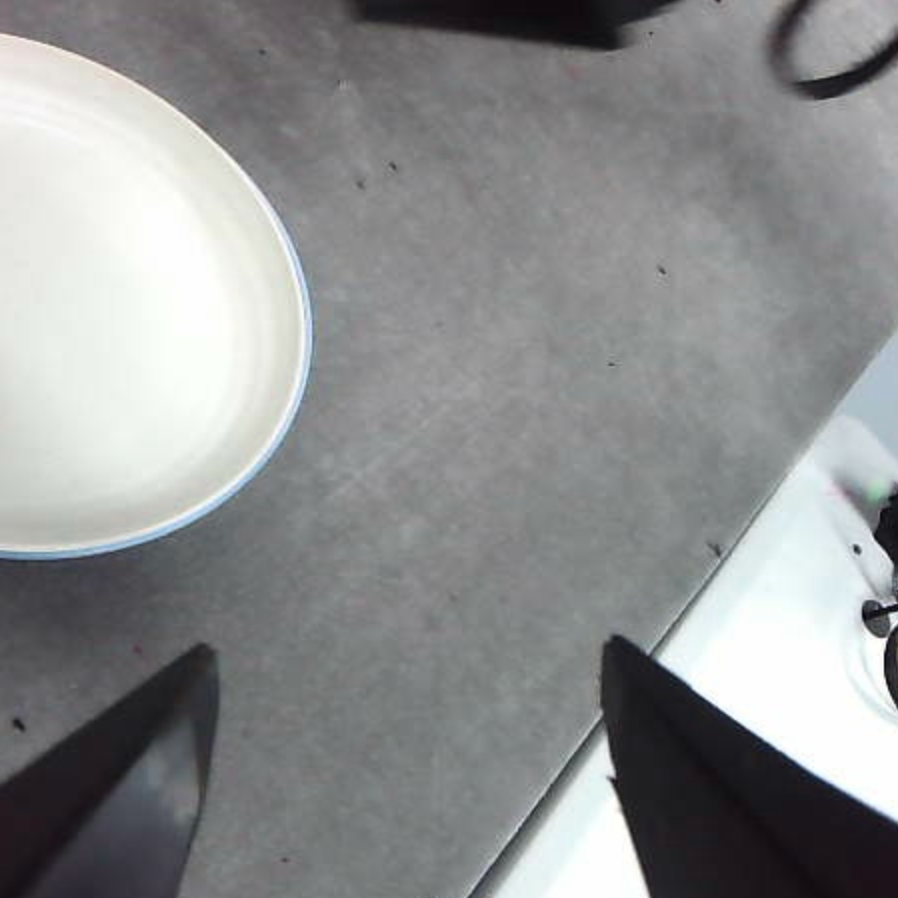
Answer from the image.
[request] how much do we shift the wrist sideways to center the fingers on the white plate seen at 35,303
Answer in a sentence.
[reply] In the left-right direction, the white plate seen at 35,303 is displaced from the claw by 0.136m to the left.
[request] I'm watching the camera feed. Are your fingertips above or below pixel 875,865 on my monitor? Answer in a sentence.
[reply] In the picture, the fingertips are above pixel 875,865.
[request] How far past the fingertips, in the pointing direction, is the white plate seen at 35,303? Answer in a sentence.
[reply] Ignoring sideways offset, the white plate seen at 35,303 is ahead of the fingertips along the gripper's axis by 0.219m.
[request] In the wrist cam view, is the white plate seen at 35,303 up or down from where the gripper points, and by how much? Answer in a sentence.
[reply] Measured in the wrist cam image, the white plate seen at 35,303's vertical distance from the end effector's aim line is 0.006m up.
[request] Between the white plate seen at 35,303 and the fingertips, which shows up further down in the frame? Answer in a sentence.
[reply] The fingertips are further down in the frame.
